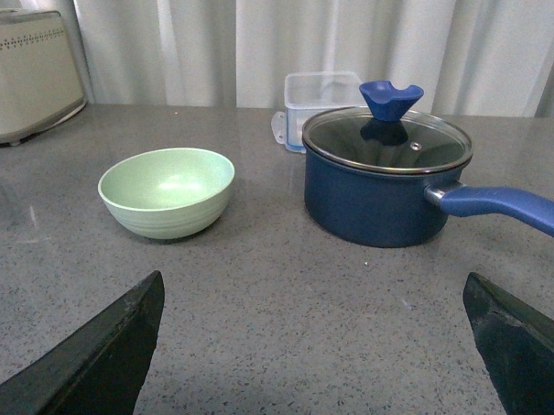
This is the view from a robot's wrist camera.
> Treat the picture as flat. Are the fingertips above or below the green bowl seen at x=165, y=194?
The fingertips appear below the green bowl seen at x=165, y=194 in the picture.
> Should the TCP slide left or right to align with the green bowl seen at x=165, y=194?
Left.
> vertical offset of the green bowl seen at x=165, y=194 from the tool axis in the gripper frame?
Shift 0.137 metres down.
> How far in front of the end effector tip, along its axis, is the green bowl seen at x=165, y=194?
0.293 metres along the approach axis.
